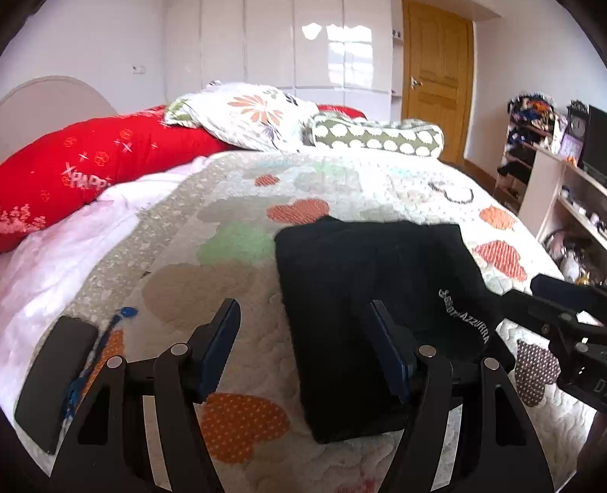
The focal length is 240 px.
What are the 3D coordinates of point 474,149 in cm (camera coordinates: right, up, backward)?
(215.7, 122.0, -222.8)

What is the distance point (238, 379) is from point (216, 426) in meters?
0.041

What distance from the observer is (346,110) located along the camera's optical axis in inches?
42.53

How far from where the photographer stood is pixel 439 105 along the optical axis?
214.4 centimetres

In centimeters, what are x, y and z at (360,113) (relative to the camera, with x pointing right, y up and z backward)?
(31.2, 73.1, -113.6)

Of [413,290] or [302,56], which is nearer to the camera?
[413,290]

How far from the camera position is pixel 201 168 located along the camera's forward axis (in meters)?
0.518

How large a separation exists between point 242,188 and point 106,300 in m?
0.297

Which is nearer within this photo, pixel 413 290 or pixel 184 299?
pixel 413 290

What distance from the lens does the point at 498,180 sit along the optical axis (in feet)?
5.362

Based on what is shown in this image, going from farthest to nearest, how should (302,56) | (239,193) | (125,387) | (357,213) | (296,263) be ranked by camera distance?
(302,56), (239,193), (357,213), (296,263), (125,387)

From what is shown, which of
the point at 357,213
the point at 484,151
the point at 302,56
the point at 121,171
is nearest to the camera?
the point at 357,213

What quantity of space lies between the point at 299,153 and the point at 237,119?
19.7 centimetres

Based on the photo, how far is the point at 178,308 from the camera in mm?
199

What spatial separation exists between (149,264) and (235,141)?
46.4 cm

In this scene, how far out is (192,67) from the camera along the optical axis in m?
1.546

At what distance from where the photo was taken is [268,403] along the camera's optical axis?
132 mm

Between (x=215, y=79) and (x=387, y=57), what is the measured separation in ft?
5.100

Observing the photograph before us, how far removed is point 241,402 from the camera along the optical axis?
0.132 meters

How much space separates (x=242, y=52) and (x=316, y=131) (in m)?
1.729

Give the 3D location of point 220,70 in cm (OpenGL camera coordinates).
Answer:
(-74.1, 157.9, -159.6)

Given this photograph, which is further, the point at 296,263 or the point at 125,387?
the point at 296,263

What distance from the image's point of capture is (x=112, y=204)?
431 mm
